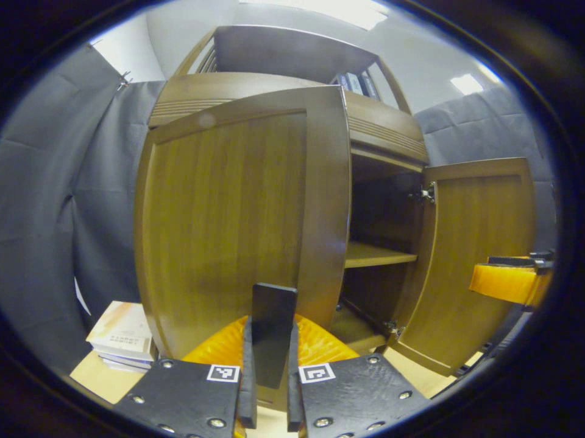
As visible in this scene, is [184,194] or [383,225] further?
[383,225]

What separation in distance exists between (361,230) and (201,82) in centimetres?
67.0

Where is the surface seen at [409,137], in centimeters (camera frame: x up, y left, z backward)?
(21.3, -28.1, -35.4)

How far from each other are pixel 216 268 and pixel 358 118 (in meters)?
0.376

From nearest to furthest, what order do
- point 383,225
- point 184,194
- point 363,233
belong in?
1. point 184,194
2. point 383,225
3. point 363,233

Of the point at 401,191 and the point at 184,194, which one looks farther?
the point at 401,191

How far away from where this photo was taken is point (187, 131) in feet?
0.602

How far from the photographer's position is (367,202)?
0.631 metres

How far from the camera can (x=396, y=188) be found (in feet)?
1.603

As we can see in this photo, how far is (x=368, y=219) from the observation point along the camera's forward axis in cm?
62.7

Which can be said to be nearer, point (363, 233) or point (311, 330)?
point (311, 330)

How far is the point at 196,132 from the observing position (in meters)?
0.180

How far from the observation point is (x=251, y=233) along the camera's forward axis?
170mm

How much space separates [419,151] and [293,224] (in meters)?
0.409

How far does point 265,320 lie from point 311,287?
5.1 centimetres

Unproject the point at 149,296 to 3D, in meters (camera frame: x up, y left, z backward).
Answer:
(-0.130, 0.203, -0.203)

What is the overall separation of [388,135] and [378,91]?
337mm

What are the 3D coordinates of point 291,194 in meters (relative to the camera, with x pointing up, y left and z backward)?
(0.023, 0.001, -0.160)

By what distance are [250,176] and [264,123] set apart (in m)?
0.062

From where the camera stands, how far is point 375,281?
551 millimetres

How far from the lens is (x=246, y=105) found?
0.164 m

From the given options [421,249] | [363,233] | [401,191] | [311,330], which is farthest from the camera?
[363,233]

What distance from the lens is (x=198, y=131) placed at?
0.178 meters
